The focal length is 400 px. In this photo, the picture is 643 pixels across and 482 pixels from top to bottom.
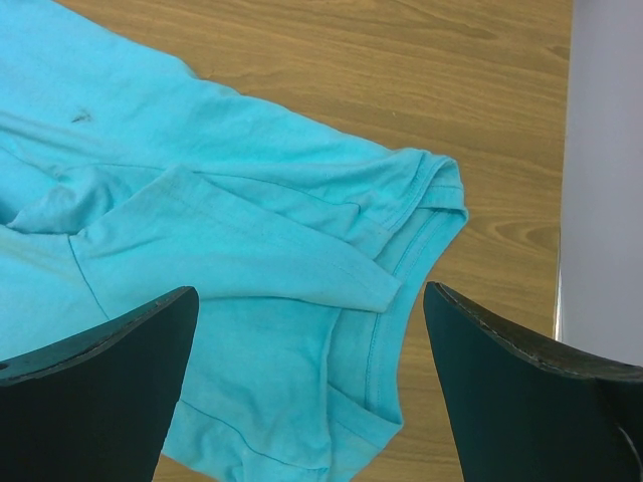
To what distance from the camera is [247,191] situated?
26.0 cm

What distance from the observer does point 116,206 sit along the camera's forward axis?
24.0 centimetres

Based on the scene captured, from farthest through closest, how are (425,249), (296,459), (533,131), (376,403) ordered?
(533,131), (425,249), (376,403), (296,459)

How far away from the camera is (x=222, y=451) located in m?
0.235

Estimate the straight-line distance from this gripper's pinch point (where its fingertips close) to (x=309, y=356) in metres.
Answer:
0.119

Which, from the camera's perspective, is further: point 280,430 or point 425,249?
point 425,249

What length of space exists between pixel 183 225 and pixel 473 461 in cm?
20.4

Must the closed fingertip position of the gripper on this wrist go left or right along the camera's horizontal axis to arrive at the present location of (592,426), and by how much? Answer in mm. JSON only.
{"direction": "right", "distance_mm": 44}

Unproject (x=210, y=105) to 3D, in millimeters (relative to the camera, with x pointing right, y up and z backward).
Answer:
(-74, 90, -259)

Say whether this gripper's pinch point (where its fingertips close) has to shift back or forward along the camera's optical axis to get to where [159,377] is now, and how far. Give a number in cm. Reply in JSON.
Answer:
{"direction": "back", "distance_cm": 3.5}

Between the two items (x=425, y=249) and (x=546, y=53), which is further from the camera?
(x=546, y=53)

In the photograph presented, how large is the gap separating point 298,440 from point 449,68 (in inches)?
11.54

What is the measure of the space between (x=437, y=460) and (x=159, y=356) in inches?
8.97

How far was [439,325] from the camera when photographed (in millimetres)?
132

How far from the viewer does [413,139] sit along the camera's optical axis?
0.299m

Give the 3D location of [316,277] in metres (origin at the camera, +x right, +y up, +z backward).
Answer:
(-0.004, -0.022, -0.262)

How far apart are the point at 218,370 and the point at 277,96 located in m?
0.190

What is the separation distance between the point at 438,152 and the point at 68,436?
0.936 ft

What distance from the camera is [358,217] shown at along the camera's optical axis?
0.894 ft

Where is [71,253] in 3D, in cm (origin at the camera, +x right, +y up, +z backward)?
(-15.2, -0.6, -23.8)

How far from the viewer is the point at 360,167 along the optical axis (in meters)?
0.270

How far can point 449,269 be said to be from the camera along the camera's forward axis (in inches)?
11.38

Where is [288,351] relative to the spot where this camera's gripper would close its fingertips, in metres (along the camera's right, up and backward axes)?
(-0.017, -0.050, -0.105)

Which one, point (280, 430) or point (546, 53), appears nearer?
point (280, 430)

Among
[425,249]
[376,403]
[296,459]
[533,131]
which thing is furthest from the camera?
[533,131]

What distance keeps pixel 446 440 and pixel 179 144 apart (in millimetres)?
267

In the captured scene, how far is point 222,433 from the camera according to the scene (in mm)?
237
